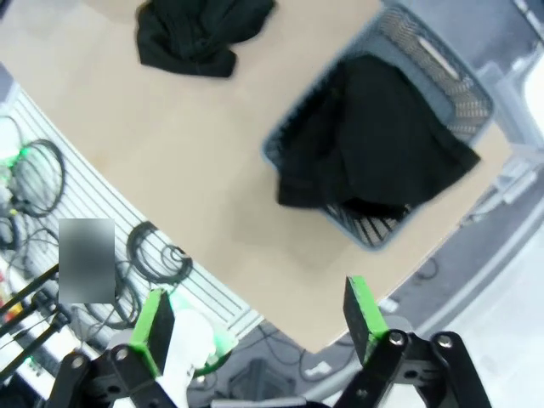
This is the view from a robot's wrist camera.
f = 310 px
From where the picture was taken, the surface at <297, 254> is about 566 mm away.
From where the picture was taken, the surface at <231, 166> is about 537 mm away.
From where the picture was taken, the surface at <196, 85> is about 506 mm away.
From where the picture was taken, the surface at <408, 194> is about 371 mm away.
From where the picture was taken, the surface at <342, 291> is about 577 mm away.
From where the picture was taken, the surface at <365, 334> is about 102 mm away.
